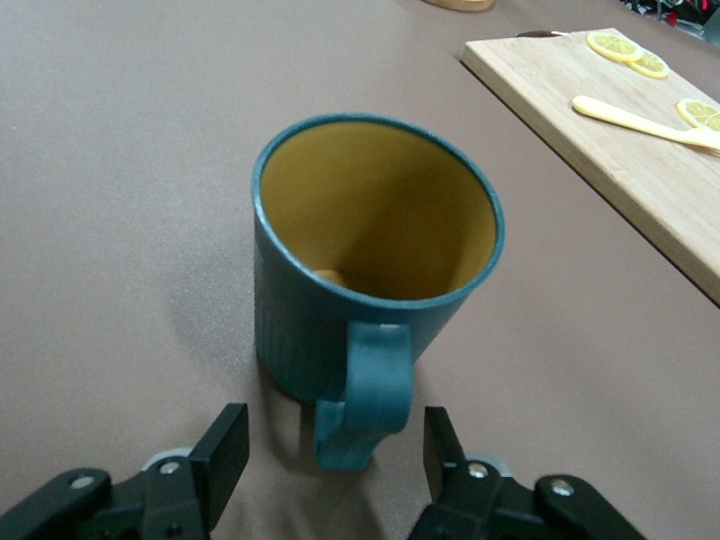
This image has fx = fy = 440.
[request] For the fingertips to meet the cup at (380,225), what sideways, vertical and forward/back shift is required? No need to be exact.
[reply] 0.02 metres to the right; 0.08 metres up; 0.04 metres forward
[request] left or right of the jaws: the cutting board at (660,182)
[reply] right
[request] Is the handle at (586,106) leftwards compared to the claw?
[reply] no
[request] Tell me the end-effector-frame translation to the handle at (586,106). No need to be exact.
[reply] 0.20 metres to the right; 0.19 metres up; 0.22 metres forward
